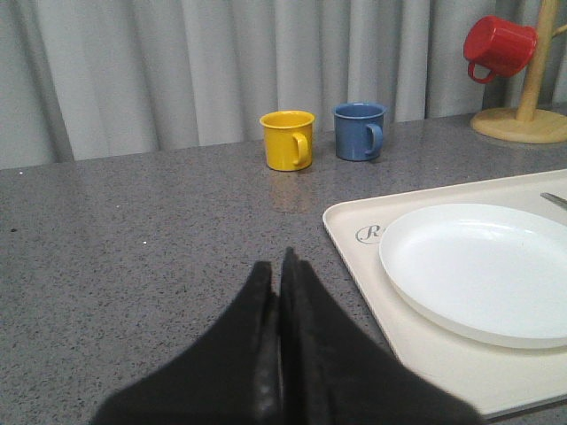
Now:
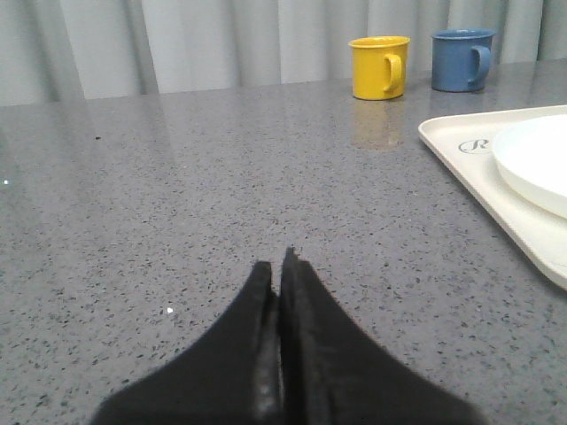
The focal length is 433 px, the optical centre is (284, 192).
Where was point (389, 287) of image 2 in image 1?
hidden
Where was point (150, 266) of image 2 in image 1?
[83, 407]
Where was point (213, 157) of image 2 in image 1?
[136, 253]
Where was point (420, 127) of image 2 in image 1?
[323, 216]
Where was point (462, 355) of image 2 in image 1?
out of view
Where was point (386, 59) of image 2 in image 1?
[294, 139]
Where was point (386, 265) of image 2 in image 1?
hidden
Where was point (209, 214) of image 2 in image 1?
[136, 334]
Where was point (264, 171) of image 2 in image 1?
[186, 271]
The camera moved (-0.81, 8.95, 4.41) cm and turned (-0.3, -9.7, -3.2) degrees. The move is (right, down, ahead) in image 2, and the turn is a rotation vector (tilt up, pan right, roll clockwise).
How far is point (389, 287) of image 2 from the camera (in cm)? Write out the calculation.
In image 1: hidden, so can't triangulate
Depth ≈ 22.9 cm
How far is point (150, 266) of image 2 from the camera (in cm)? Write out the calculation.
In image 1: (83, 407)
Lens distortion: small
Corrected for the turn = (83, 407) rotated by (0.3, 9.7, 3.2) degrees = (156, 382)
Parallax in y = 382 - 266 = 116 px
Pixels from centre = 382 - 192 = 190 px
Depth = (focal length × move down - pixels from centre × move ahead) / parallax = (433 × 8.95 - 190 × 4.41) / 116 = (3875.35 - 837.9) / 116 = 3037.45 / 116 = 26.2 cm
